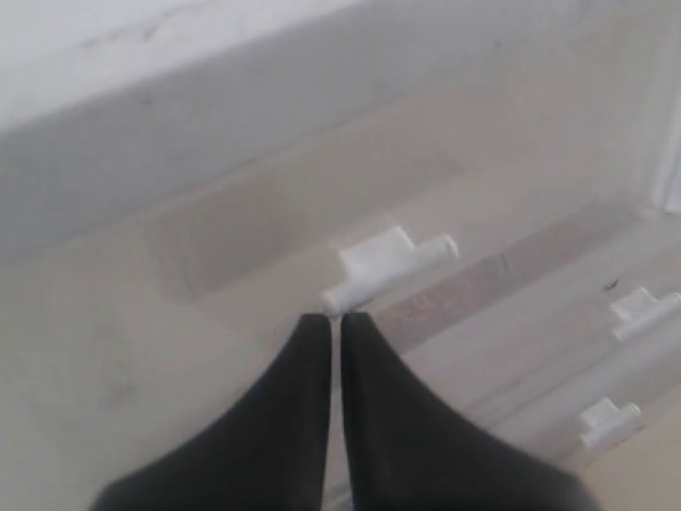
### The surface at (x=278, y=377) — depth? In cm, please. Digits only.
9.1

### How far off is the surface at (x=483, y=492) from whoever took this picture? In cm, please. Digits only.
6.0

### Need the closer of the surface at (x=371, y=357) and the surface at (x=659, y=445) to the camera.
surface at (x=371, y=357)

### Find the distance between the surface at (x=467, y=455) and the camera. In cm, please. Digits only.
6.7

